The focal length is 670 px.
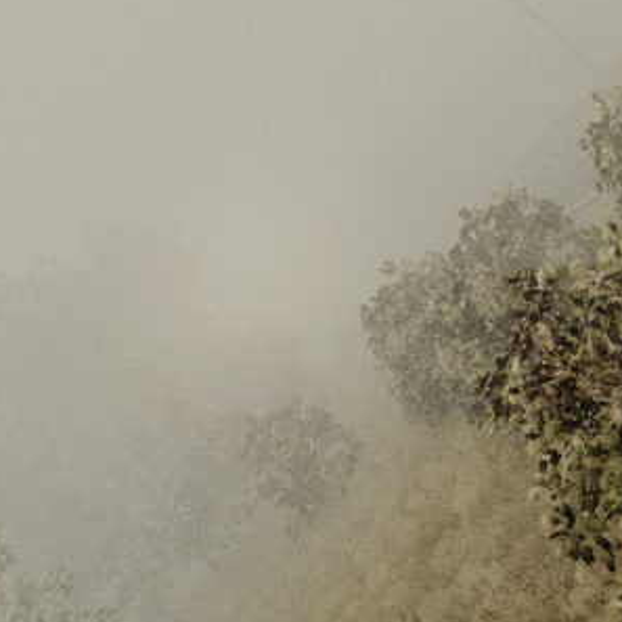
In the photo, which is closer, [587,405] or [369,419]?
[587,405]

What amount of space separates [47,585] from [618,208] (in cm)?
1427

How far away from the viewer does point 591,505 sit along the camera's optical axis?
194 inches

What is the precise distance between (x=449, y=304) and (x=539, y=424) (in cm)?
640

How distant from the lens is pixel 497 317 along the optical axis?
11.3 metres

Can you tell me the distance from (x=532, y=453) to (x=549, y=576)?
2838 millimetres

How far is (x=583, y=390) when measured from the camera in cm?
548

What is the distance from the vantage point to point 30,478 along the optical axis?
87.1ft

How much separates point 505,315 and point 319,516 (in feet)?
40.6

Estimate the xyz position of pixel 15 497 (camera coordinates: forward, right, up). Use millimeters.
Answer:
(28839, -12026, -7271)

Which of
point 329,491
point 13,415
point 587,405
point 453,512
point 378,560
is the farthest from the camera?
point 13,415

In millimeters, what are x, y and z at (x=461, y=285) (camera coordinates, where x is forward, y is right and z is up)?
(11966, 2671, 534)

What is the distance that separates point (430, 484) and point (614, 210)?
611cm

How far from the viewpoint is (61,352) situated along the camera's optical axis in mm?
29847

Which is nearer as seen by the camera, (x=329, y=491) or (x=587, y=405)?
(x=587, y=405)

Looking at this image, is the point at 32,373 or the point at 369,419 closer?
the point at 369,419

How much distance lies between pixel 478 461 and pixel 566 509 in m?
8.24

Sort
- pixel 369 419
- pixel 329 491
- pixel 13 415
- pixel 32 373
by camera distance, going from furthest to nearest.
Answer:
pixel 13 415 → pixel 32 373 → pixel 369 419 → pixel 329 491

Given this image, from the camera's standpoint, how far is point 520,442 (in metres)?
10.9

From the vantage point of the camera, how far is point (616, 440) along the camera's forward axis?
5.07 meters

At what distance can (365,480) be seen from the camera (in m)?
19.8
